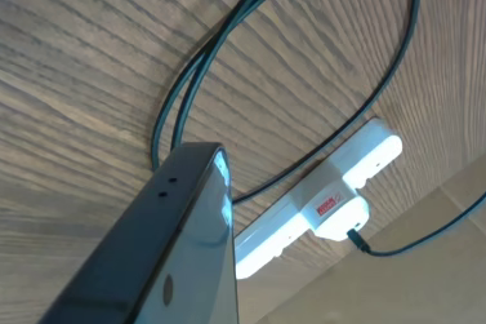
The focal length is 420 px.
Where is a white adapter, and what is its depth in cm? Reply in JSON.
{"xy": [322, 207], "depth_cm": 36.0}
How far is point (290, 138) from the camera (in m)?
0.32
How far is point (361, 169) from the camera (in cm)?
37.7
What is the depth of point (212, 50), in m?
0.20
